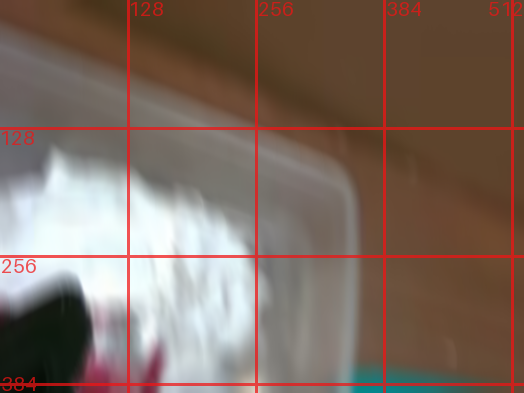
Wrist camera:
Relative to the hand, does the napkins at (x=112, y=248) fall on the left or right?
Left.
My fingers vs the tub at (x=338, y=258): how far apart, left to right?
Right 10 mm.
